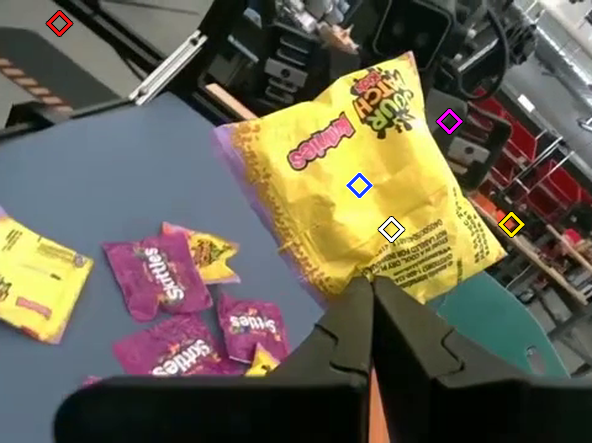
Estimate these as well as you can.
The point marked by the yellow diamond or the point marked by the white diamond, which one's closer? The point marked by the white diamond.
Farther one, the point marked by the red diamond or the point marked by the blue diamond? The point marked by the red diamond.
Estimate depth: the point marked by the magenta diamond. Around 25.6 cm.
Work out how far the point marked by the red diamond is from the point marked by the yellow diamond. Around 339.5 cm.
